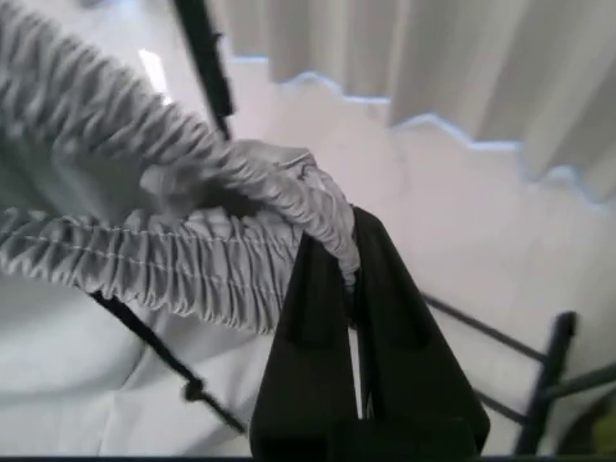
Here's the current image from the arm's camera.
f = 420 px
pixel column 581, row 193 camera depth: 1.080 meters.
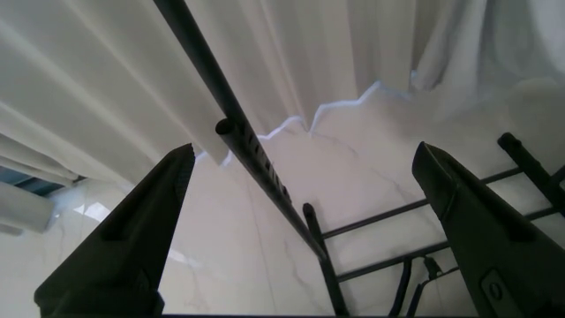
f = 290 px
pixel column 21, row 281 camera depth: 1.190 meters.
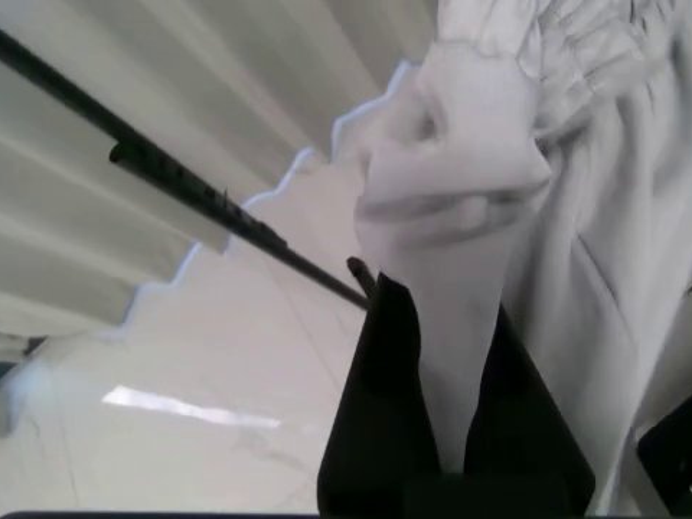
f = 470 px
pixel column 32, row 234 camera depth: 1.135 meters.
